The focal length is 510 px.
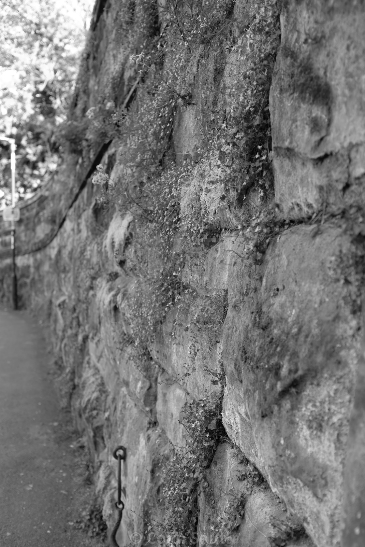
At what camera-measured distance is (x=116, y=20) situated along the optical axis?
5559 millimetres

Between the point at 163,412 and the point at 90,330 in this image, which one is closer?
the point at 163,412

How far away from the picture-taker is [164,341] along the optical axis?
11.1 ft

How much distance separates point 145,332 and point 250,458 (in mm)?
1578

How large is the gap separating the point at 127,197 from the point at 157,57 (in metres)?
1.11

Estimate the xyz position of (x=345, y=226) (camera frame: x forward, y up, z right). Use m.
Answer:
(1.50, 0.14, 0.48)

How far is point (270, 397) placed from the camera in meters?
1.76

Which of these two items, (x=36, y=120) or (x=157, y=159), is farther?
(x=36, y=120)

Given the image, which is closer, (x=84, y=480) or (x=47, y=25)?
(x=84, y=480)

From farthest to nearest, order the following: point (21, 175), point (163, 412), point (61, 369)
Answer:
point (21, 175)
point (61, 369)
point (163, 412)

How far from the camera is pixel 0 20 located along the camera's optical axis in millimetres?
11219

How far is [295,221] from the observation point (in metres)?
1.85

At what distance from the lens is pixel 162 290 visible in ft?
10.7

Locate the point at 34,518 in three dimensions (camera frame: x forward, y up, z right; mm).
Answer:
(4645, -2210, -1334)

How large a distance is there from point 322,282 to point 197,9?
2.21m

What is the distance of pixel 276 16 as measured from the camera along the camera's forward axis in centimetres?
210

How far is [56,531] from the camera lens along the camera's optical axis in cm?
452

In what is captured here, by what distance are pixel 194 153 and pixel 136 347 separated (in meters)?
1.59

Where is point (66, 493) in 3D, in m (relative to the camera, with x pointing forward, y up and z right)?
(5.09, -2.18, -1.15)

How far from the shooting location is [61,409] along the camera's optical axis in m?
6.84

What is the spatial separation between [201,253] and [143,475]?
173 cm

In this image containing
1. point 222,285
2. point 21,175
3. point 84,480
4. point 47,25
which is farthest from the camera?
point 21,175

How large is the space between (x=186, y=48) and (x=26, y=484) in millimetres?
4303
